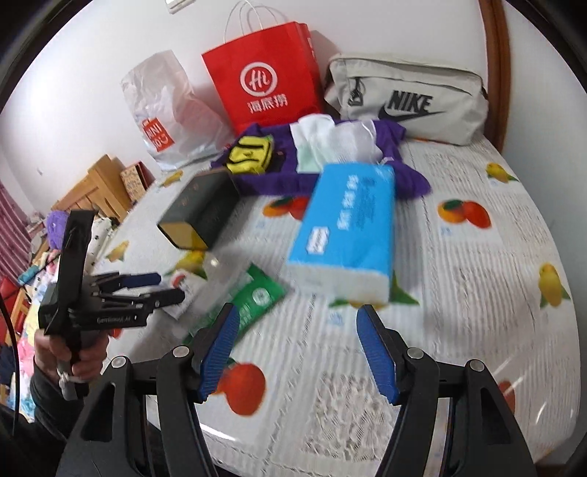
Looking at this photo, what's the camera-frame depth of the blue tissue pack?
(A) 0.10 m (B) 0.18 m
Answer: (B)
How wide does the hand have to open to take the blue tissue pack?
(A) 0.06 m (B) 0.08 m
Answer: (B)
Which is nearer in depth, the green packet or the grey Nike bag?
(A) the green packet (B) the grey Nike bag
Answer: (A)
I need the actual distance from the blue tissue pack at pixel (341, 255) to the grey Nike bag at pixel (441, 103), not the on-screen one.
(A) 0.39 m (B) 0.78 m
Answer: (A)
